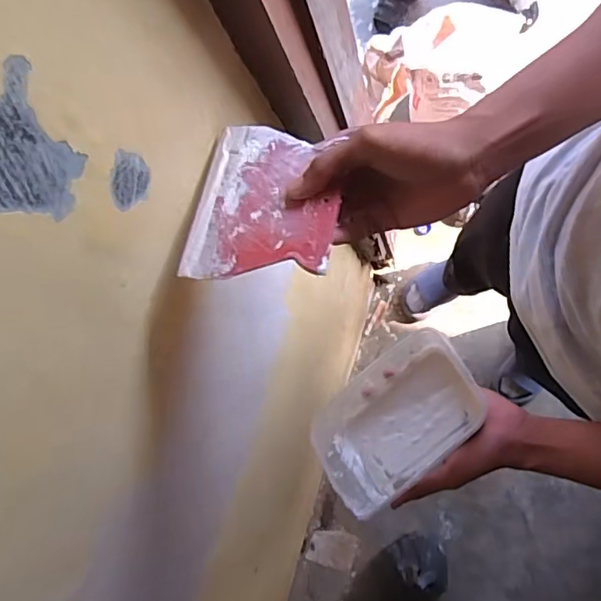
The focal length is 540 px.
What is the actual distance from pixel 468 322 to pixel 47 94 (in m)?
1.244

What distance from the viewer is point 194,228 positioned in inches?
15.79

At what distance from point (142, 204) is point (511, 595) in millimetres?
1361

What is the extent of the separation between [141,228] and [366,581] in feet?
4.232

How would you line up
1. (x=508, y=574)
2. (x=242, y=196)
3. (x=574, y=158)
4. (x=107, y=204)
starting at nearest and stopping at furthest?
(x=107, y=204)
(x=242, y=196)
(x=574, y=158)
(x=508, y=574)

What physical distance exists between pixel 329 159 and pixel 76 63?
0.145 metres

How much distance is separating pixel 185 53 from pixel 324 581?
4.459 ft

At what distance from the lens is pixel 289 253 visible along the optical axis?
1.195 ft

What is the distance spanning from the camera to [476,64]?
1.230 metres

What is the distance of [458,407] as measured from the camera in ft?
1.731

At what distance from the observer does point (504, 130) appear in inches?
13.71

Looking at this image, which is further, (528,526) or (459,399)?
(528,526)

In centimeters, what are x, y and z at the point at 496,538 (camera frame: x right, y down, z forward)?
(50.5, 60.5, 133.8)

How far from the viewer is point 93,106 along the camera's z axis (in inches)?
11.70

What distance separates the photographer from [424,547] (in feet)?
4.422

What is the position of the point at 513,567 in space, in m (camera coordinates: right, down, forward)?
(0.537, 0.665, 1.306)

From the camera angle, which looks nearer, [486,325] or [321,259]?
[321,259]

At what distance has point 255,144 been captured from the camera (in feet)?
1.332

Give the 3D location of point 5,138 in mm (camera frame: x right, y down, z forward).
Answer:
(-122, -70, 259)

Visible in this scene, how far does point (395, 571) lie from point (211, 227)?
49.15 inches

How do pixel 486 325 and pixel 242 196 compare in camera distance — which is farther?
pixel 486 325

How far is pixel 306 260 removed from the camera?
1.166 ft

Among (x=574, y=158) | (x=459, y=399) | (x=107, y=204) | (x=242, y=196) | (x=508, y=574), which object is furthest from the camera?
(x=508, y=574)
